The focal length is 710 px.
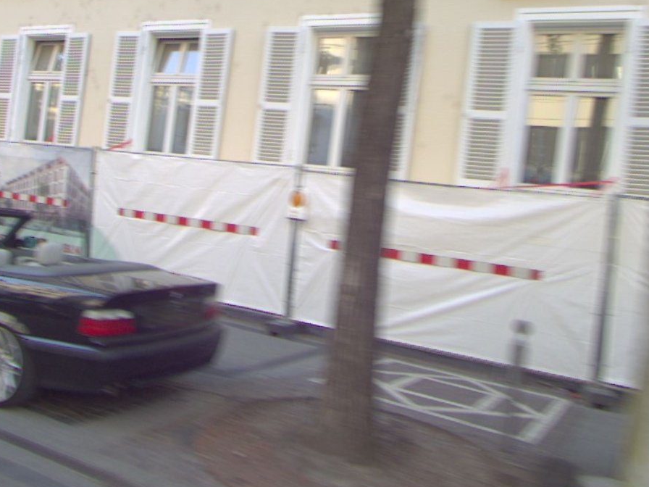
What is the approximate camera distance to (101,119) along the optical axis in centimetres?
1155

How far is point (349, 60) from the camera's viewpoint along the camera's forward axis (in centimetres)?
969

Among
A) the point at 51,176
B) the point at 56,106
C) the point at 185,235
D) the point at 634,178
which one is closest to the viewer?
the point at 634,178

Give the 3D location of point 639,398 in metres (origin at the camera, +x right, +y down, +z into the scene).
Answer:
(3.21, 1.52, 7.66)

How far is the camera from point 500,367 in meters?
8.07

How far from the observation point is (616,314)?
7309 mm

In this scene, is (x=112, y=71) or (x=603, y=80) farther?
(x=112, y=71)

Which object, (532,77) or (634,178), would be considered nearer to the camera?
(634,178)

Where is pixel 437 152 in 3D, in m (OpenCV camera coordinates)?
(1.38, -1.08, 8.93)

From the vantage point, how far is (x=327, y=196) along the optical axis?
847 cm

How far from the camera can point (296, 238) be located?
9.66m

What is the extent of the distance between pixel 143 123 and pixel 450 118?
5.08 m

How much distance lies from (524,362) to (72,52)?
9568 millimetres

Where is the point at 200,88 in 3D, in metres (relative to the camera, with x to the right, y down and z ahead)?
(-1.87, -2.23, 10.53)

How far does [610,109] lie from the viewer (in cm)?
825

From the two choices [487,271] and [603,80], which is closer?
[487,271]

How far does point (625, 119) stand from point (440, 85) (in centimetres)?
213

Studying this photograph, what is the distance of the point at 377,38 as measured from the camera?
452 centimetres

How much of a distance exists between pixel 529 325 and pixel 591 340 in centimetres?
257

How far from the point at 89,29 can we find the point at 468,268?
771 cm

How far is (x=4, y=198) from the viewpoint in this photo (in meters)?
11.3

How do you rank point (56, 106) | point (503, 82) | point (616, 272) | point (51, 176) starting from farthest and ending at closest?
point (56, 106) > point (51, 176) > point (503, 82) > point (616, 272)

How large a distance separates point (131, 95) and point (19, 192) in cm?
233
